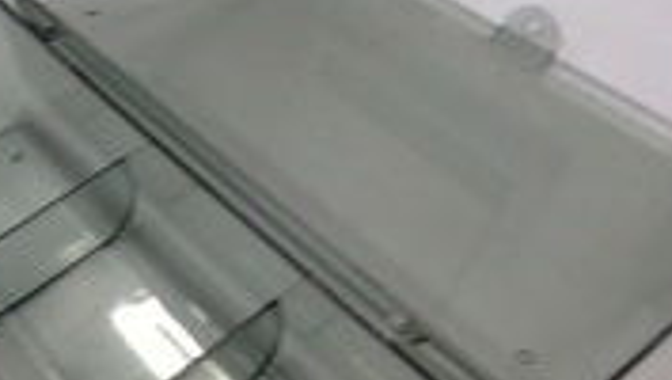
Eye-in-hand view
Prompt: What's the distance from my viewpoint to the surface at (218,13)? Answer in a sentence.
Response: The distance from the camera to the surface at (218,13) is 11.1 inches.

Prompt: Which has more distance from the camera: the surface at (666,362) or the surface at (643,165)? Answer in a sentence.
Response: In terms of distance to the camera, between the surface at (643,165) and the surface at (666,362) the larger belongs to the surface at (643,165).

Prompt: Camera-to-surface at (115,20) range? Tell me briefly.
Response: The surface at (115,20) is at a depth of 11.1 inches.

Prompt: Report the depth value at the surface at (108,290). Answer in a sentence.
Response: In this image, the depth of the surface at (108,290) is roughly 8.2 inches.

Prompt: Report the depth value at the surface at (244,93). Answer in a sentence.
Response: The range from the camera to the surface at (244,93) is 10.1 inches.

